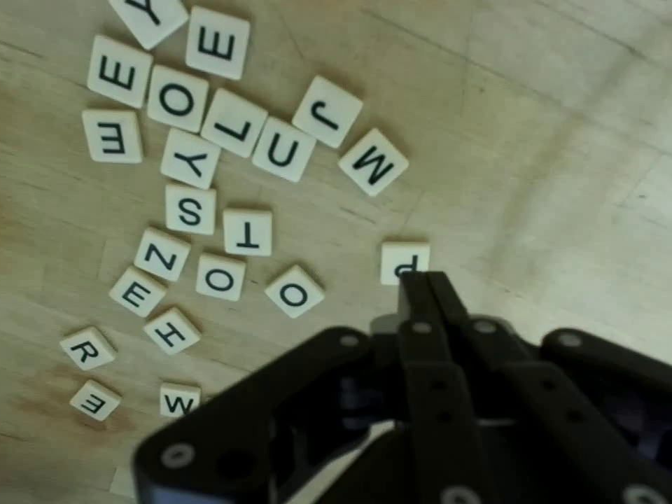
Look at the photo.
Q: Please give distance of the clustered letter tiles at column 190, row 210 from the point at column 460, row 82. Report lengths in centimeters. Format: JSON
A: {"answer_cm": 11}
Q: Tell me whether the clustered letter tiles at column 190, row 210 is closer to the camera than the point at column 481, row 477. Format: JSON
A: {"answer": false}
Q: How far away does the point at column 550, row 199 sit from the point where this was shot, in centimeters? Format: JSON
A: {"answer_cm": 19}
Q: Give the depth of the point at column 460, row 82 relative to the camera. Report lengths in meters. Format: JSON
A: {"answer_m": 0.17}
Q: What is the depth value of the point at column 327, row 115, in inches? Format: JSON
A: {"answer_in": 7}
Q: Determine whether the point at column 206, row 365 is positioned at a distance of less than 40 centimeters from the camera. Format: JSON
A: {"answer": true}
